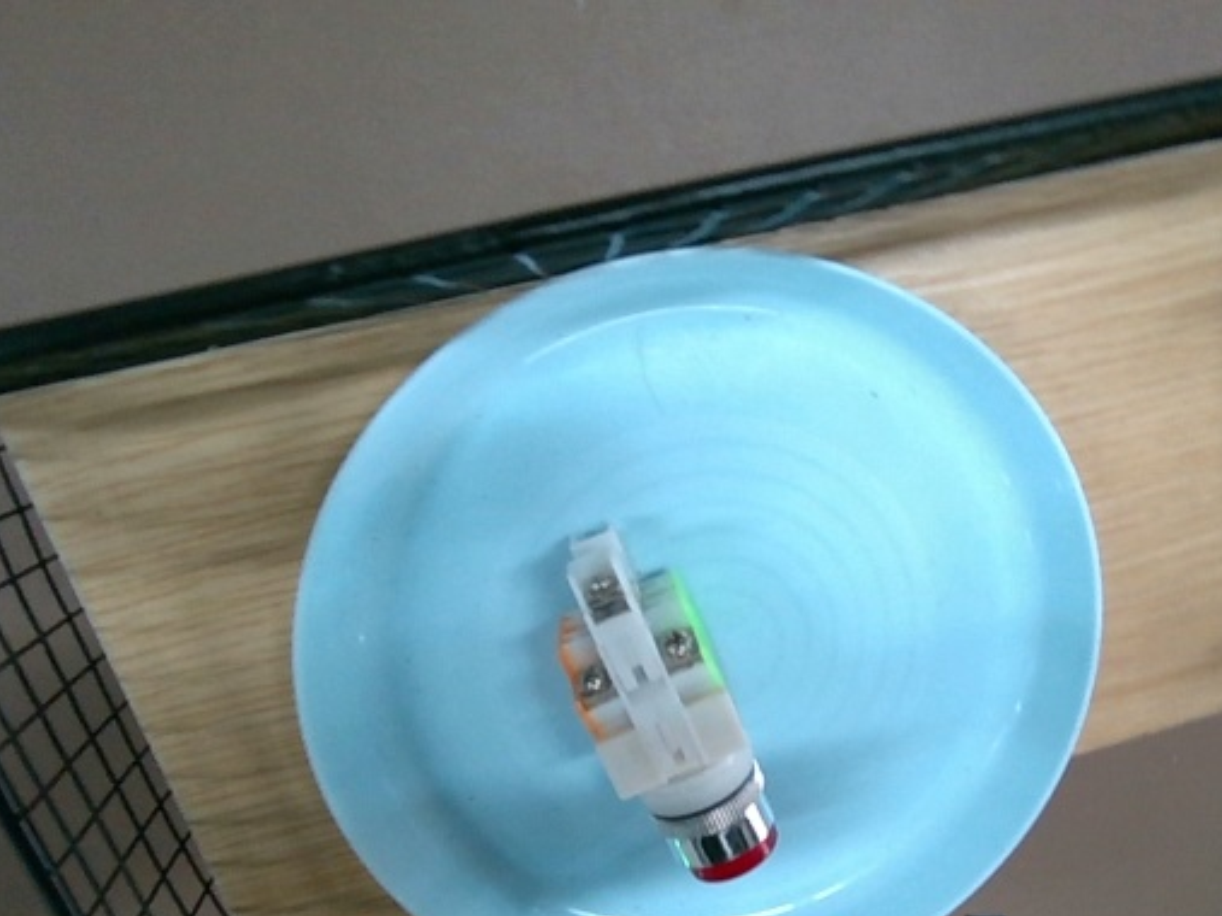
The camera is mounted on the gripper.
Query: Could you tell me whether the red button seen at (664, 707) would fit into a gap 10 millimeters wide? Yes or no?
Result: No
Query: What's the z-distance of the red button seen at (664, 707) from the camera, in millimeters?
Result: 192 millimeters or so.
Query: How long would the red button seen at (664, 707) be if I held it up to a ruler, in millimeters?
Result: Somewhere around 84 millimeters.
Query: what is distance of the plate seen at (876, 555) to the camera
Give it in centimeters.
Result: It's 23.3 centimeters away.
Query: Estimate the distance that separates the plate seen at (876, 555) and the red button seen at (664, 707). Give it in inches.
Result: My estimate is 2.8 inches.
